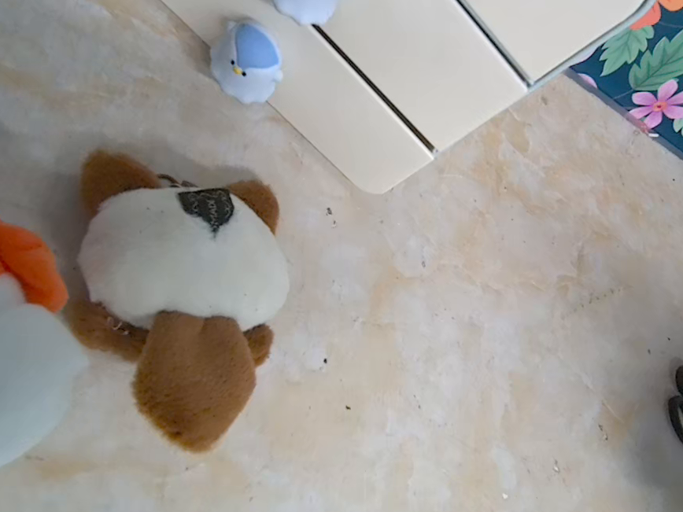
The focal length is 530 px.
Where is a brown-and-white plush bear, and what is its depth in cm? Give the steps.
Position in the image: (180, 258)
Endpoints: (148, 418), (193, 187)
Apparent size = sqrt((193 - 148)^2 + (418 - 187)^2) = 235 px
Real size ≈ 7.8 cm
Depth = focal length * real size / apparent size = 530 * 7.8 / 235 = 17.6 cm
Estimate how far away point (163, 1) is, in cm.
24.0
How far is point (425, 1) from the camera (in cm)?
19.0
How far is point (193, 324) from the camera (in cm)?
18.2
